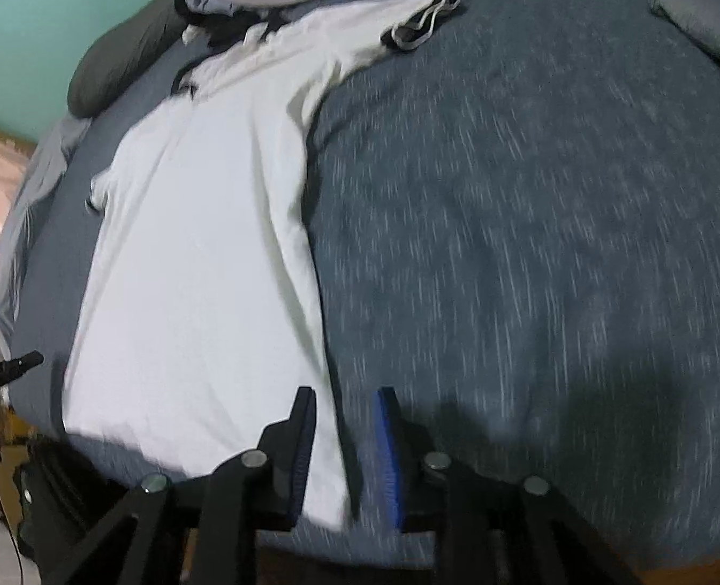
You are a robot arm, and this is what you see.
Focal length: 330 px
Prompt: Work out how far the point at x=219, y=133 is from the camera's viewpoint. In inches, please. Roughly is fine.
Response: 13 inches

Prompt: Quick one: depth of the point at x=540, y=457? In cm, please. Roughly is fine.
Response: 12 centimeters

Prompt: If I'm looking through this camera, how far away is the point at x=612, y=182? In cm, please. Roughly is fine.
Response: 16 centimeters

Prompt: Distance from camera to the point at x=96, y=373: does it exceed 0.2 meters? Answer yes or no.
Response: Yes

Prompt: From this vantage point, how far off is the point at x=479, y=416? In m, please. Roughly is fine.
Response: 0.14 meters

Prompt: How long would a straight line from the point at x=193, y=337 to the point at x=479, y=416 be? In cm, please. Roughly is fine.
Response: 22 centimeters

